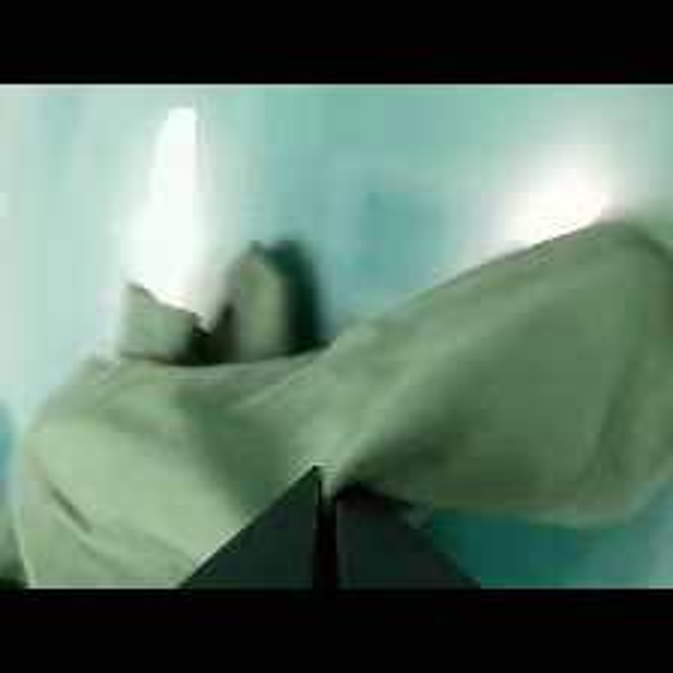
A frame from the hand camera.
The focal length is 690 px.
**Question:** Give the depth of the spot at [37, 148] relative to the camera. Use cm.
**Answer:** 49.0 cm

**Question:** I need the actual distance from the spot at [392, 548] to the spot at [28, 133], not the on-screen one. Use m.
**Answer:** 0.459 m

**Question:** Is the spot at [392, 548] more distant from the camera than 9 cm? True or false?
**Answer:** true

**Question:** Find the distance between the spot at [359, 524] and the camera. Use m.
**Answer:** 0.155 m

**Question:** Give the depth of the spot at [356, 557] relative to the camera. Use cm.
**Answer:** 14.0 cm

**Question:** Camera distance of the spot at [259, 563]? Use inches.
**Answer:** 5.3 in

